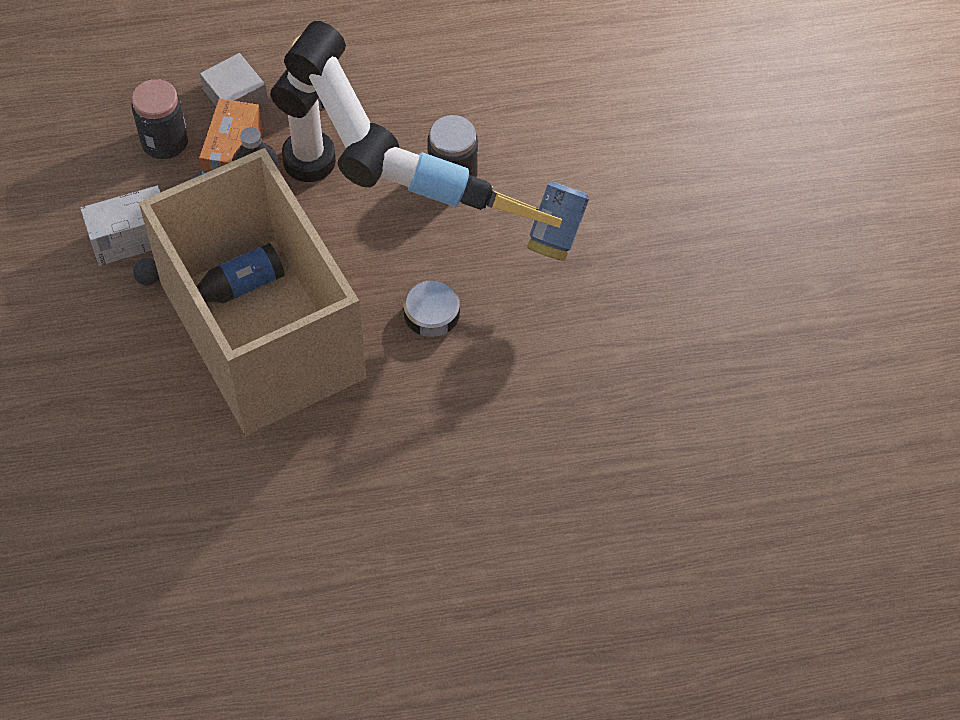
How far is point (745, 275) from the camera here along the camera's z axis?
2717 millimetres

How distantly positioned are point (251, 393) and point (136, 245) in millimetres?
378

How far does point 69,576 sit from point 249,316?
0.481 metres

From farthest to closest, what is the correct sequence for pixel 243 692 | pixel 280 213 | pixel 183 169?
1. pixel 183 169
2. pixel 280 213
3. pixel 243 692

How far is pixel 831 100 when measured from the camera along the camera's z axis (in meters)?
2.890

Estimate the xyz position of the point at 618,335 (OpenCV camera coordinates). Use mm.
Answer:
(210, -37, 2660)

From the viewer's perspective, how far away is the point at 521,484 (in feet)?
8.312

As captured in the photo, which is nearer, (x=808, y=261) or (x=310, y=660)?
(x=310, y=660)

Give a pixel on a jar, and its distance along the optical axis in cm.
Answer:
(454,142), 270.7 cm

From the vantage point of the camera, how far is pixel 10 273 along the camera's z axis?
270.6 centimetres

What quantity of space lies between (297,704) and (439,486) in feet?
1.237

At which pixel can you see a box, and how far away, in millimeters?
(118,226), 2664 millimeters

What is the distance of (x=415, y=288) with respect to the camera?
265.8 cm

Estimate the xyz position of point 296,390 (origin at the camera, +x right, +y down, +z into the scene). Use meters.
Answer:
(-0.266, 0.044, 2.539)

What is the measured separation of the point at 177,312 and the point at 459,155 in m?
0.495

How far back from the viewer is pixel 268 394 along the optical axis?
2.507m

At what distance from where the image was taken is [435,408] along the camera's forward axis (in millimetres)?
2595

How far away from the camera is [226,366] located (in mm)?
2418
